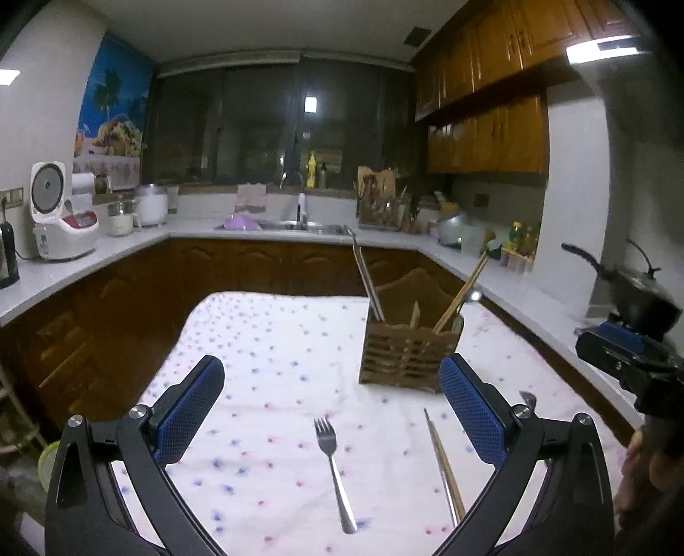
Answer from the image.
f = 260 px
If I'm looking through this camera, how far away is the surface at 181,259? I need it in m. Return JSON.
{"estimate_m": 1.34}
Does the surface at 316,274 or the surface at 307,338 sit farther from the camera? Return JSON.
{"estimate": "surface at 316,274"}
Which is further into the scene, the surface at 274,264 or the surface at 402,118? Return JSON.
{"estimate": "surface at 402,118"}
